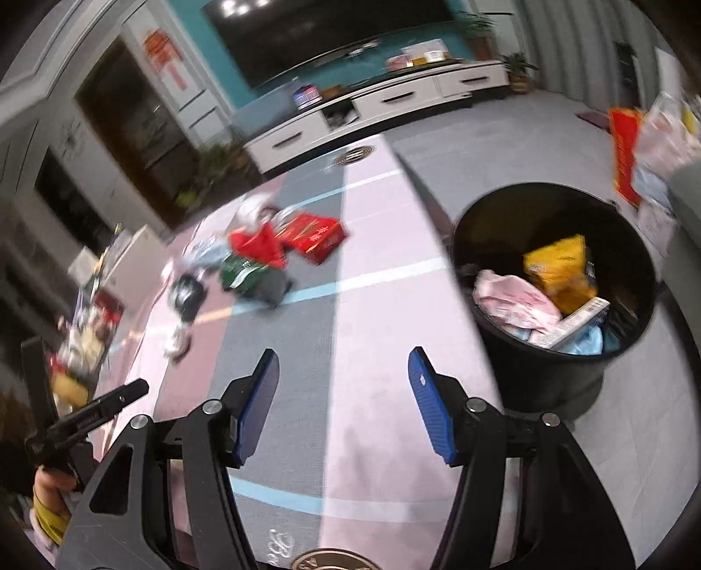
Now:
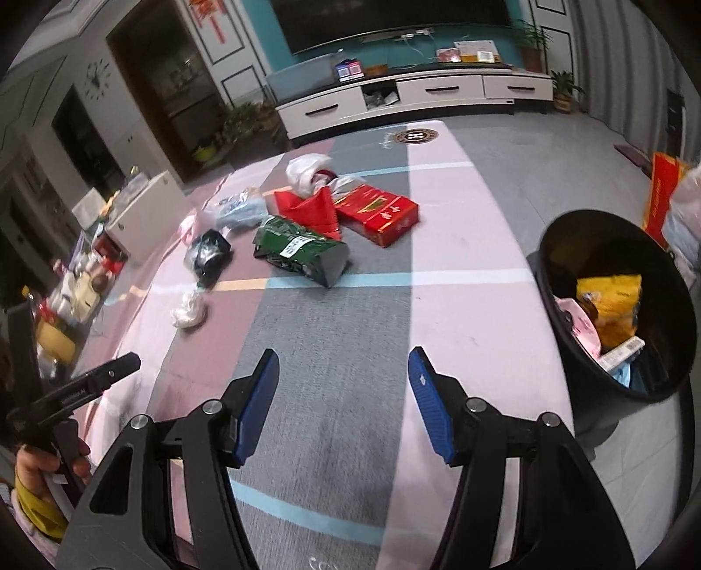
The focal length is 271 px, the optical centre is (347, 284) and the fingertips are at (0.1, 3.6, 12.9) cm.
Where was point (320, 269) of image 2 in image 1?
[266, 292]
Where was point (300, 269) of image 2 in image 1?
[253, 295]
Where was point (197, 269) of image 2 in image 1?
[177, 308]
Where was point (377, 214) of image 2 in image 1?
[308, 238]
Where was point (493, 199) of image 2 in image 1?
[417, 200]
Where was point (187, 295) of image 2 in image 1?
[172, 331]
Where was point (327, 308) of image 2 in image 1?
[275, 323]
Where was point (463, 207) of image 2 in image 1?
[386, 214]
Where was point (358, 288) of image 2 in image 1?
[297, 303]
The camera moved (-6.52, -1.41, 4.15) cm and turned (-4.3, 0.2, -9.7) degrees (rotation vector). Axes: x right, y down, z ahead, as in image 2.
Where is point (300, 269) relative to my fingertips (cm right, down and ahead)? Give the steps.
In image 1: (253, 295)
Lens distortion: too large to triangulate
Depth by eye ≈ 26.3 cm
Right of the camera = (x - centre x) × depth / focal length = (300 - 347) × 26.3 / 271 = -4.6 cm
Down from the camera = (y - centre y) × depth / focal length = (269 - 284) × 26.3 / 271 = -1.5 cm
From the fingertips = (right, down, depth) - fingertips = (-4.6, -1.5, 26.3) - (0.1, 3.6, 12.9) = (-4.7, -5.1, 13.4) cm
Between the fingers? no
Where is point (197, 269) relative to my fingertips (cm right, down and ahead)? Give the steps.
In image 1: (177, 308)
Lens distortion: too large to triangulate
Depth by eye ≈ 29.3 cm
Right of the camera ≈ -18.3 cm
Down from the camera ≈ -1.8 cm
From the fingertips = (right, down, depth) - fingertips = (-18.3, -1.8, 29.3) - (0.1, 3.6, 12.9) = (-18.4, -5.4, 16.4) cm
Between the fingers? no
